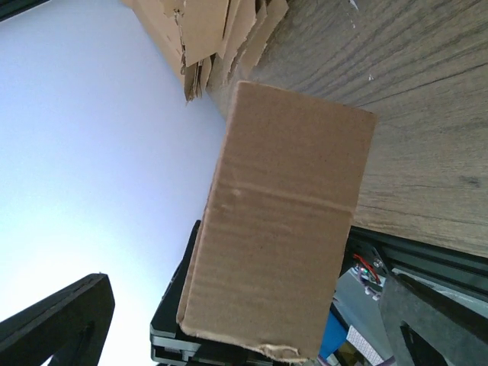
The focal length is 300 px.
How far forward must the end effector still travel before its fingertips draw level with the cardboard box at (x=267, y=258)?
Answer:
about 11 millimetres
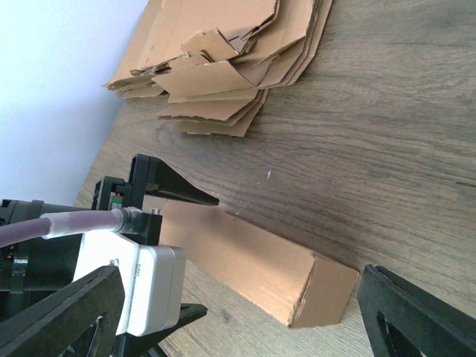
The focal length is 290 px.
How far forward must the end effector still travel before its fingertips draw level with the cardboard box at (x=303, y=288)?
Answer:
about 74 millimetres
